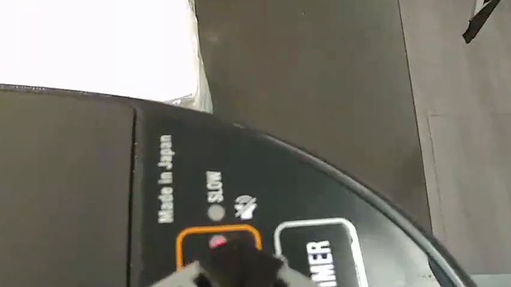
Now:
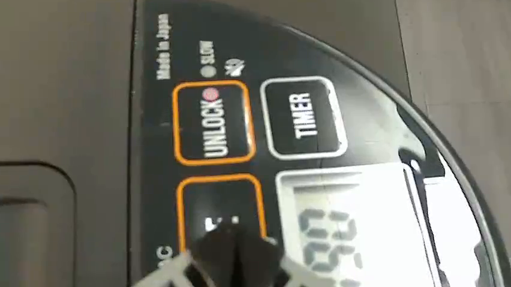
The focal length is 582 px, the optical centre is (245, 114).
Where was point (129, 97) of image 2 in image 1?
[129, 246]
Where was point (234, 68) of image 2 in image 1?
[244, 208]
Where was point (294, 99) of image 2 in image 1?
[311, 249]
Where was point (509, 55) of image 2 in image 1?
out of view
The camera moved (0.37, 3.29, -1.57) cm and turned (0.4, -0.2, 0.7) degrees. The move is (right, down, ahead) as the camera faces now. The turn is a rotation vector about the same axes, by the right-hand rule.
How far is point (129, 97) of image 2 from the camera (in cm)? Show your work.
Same point in image 1: (129, 246)
Lens distortion: small
With the camera's turn undone = (129, 246) rotated by (-0.4, 0.2, -0.7) degrees = (133, 252)
Parallax in y = 252 - 97 = 155 px
Pixels from centre = 252 - 114 = 138 px
Depth = (focal length * move down - pixels from centre * move ahead) / parallax = (582 * 3.29 - 138 * (-1.57)) / 155 = (1914.78 - (-216.66)) / 155 = 2131.44 / 155 = 13.8 cm
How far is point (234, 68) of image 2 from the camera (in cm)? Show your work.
Same point in image 1: (244, 208)
Lens distortion: small
With the camera's turn undone = (244, 208) rotated by (-0.4, 0.2, -0.7) degrees = (247, 212)
Parallax in y = 212 - 68 = 144 px
Pixels from centre = 212 - 114 = 98 px
Depth = (focal length * move down - pixels from centre * move ahead) / parallax = (582 * 3.29 - 98 * (-1.57)) / 144 = (1914.78 - (-153.86)) / 144 = 2068.64 / 144 = 14.4 cm
